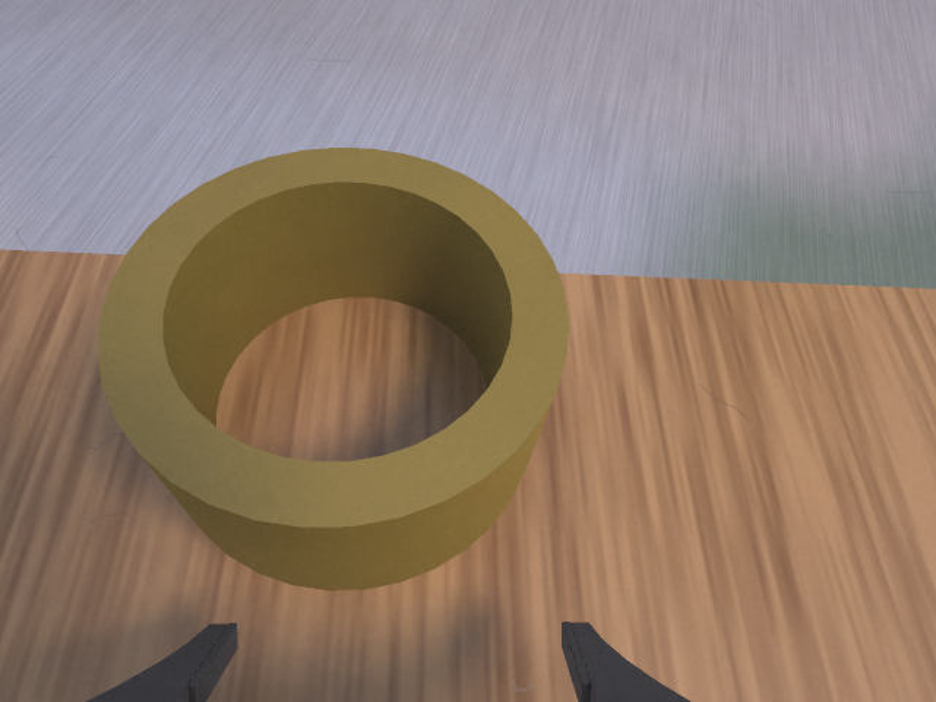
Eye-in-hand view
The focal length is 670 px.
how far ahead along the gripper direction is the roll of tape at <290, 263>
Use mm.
about 64 millimetres
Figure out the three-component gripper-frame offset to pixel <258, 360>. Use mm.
left 46 millimetres, up 47 millimetres, forward 68 millimetres
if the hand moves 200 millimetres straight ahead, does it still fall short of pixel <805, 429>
no
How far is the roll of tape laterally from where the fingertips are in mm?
left 35 millimetres
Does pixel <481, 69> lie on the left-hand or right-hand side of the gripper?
right
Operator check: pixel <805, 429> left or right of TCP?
right
